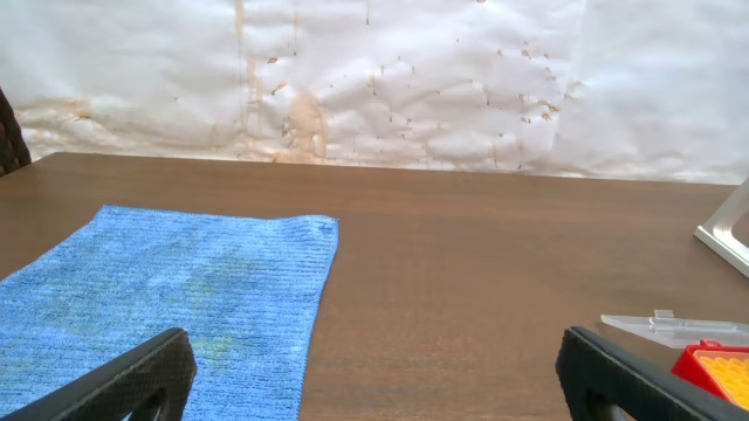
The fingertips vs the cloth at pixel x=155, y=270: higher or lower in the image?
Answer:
Lower.
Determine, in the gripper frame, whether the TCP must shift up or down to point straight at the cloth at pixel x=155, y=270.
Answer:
Down.
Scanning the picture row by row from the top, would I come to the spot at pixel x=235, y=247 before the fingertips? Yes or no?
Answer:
Yes.
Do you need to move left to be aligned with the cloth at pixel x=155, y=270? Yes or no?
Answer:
Yes.
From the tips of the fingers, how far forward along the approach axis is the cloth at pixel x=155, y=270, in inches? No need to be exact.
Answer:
9 in.
